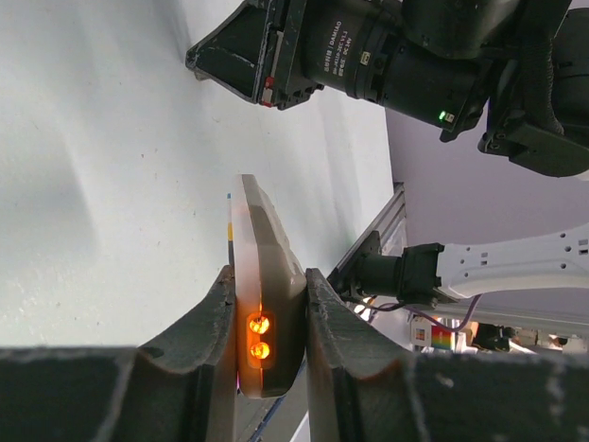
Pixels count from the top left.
1. I'd like the distance from the camera to pixel 449,23.
1. 10 centimeters
2. 19 centimeters
3. 39 centimeters
4. 78 centimeters
2
2. How far does pixel 103,40 sit from pixel 560,329?
1. 26 centimeters
2. 94 centimeters
3. 49 centimeters
2
3. Could you estimate how far pixel 95,415 is from the camera?
1. 2 centimeters
2. 10 centimeters
3. 3 centimeters
4. 6 centimeters
3
4. camera to pixel 133,111 distance pls
1. 28 centimeters
2. 14 centimeters
3. 56 centimeters
1
5. Could you tell me how far apart pixel 175,154 and pixel 95,415 really are?
1. 14 centimeters
2. 30 centimeters
2
6. Quick one: pixel 175,154 or pixel 103,40, which is farther out from the camera?
1. pixel 103,40
2. pixel 175,154
2
